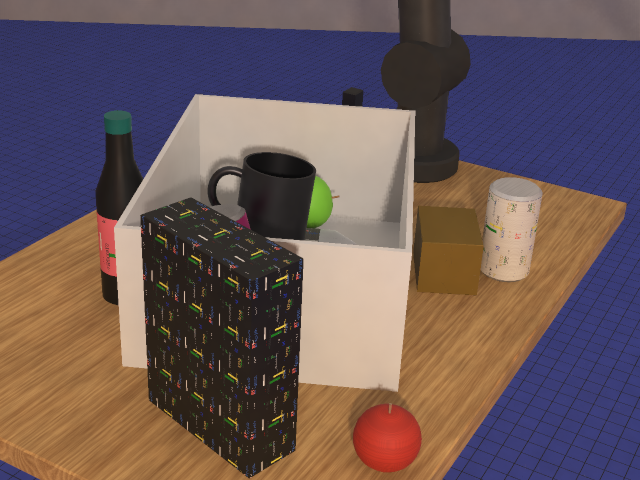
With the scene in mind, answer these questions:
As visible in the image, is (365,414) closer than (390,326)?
Yes

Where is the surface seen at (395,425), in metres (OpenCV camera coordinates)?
(0.070, 0.172, 0.912)

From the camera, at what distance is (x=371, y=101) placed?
3.83 m

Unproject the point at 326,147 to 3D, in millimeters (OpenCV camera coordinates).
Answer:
(9, -127, 1354)

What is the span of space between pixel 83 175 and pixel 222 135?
185.9cm

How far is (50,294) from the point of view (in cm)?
119.3

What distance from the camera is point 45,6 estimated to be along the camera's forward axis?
14.954 ft

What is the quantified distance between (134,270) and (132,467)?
0.662ft

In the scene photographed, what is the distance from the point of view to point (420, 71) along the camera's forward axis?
145.1 cm

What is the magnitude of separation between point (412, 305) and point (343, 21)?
3612 millimetres

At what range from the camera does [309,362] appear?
104.5 centimetres

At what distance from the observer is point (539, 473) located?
6.471 feet

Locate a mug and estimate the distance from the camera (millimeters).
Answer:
(272, 195), 1105 millimeters

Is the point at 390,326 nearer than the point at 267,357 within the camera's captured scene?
No

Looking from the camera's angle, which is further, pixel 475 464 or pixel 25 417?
pixel 475 464

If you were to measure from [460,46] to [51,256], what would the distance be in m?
0.68

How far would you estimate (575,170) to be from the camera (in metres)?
3.32

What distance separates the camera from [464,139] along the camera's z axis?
352.5 cm
